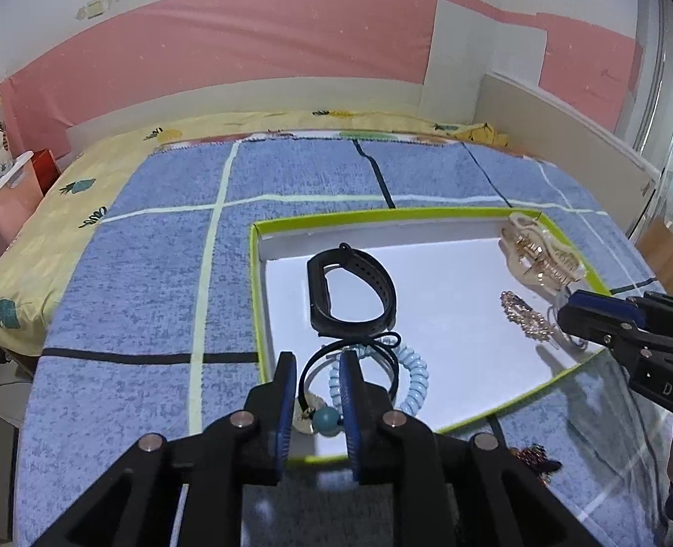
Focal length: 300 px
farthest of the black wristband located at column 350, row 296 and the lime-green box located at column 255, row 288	black wristband
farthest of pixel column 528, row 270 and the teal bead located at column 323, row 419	pixel column 528, row 270
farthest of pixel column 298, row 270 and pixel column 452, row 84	pixel column 452, row 84
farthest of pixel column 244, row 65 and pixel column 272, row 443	pixel column 244, row 65
